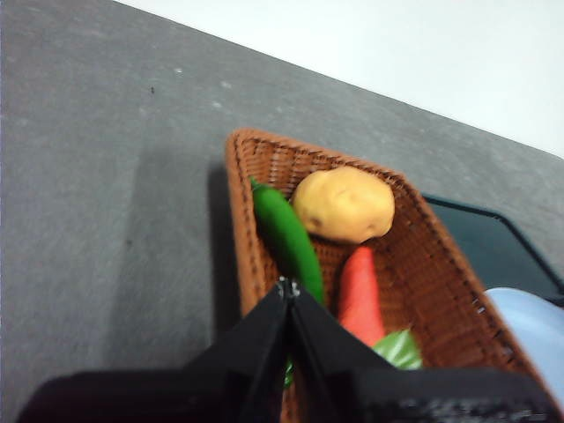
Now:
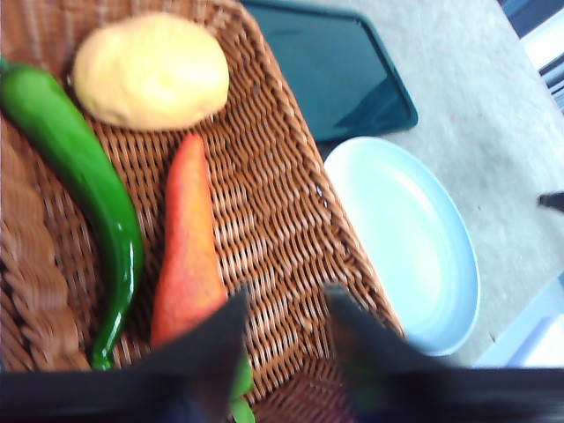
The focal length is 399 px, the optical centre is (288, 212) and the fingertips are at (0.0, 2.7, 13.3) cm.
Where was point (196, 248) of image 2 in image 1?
[365, 307]
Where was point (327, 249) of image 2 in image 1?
[486, 350]
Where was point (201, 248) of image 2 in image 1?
[368, 308]
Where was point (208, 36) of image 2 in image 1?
[382, 184]
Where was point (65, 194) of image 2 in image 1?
[274, 265]
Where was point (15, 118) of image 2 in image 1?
[257, 211]
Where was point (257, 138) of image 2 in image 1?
[414, 260]
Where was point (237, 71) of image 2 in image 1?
[399, 216]
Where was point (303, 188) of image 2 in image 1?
[458, 295]
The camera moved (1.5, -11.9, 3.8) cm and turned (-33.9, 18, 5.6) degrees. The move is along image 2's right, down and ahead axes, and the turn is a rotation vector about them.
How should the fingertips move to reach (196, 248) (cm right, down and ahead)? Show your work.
Match in image 1: (365, 307)
Lens distortion: small
With the camera's turn undone = (365, 307) rotated by (33.9, -18, -5.6) degrees = (232, 59)
Shift in y = 59 - 248 = -189 px
Pixels from centre = 59 - 212 = -153 px
Depth = (focal length * move down - pixels from centre * move ahead) / shift = (399 * (-11.9) - (-153) * 3.8) / (-189) = (-4748.1 - (-581.4)) / (-189) = -4166.7 / (-189) = 22.0 cm
Right of the camera = (x - centre x) * depth / focal length = (196 - 288) * 22.0 / 399 = -5.1 cm
Down from the camera = (y - centre y) * depth / focal length = (248 - 212) * 22.0 / 399 = 2.0 cm
From the fingertips = (right, down, depth) - fingertips = (-5.1, 2.0, 22.0) - (0.0, 2.7, 13.3) = (-5.1, -0.7, 8.7) cm
Would the fingertips close on that exact spot? no
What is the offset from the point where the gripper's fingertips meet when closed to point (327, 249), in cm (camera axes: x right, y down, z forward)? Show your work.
Match in image 1: (486, 350)
Lens distortion: small
With the camera's turn undone = (486, 350) rotated by (33.9, -18, -5.6) degrees = (343, 91)
Shift in y = 91 - 249 = -158 px
Pixels from centre = 91 - 212 = -121 px
Depth = (focal length * move down - pixels from centre * move ahead) / shift = (399 * (-11.9) - (-121) * 3.8) / (-158) = (-4748.1 - (-459.8)) / (-158) = -4288.3 / (-158) = 27.1 cm
Right of the camera = (x - centre x) * depth / focal length = (327 - 288) * 27.1 / 399 = 2.6 cm
Down from the camera = (y - centre y) * depth / focal length = (249 - 212) * 27.1 / 399 = 2.5 cm
From the fingertips = (right, down, depth) - fingertips = (2.6, 2.5, 27.1) - (0.0, 2.7, 13.3) = (2.6, -0.2, 13.8) cm
Would the fingertips close on that exact spot? no
